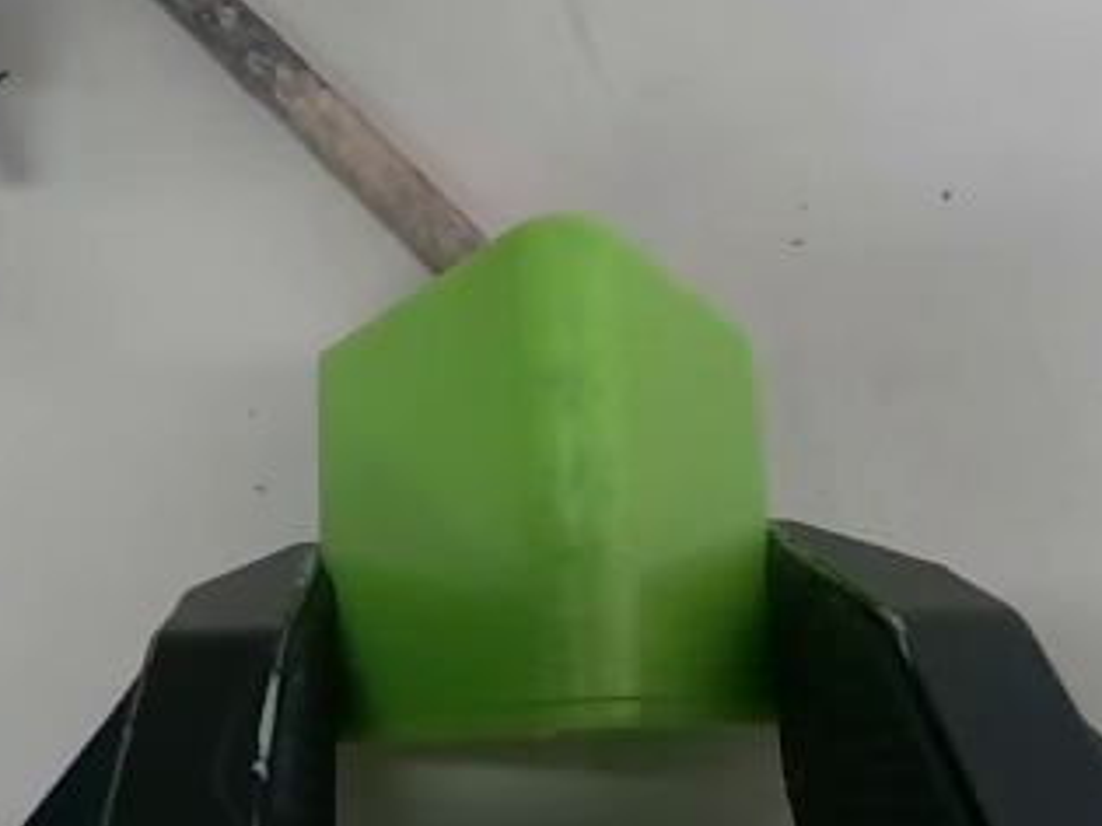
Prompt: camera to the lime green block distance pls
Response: Approximately 77 millimetres

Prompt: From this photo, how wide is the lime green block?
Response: Approximately 30 millimetres

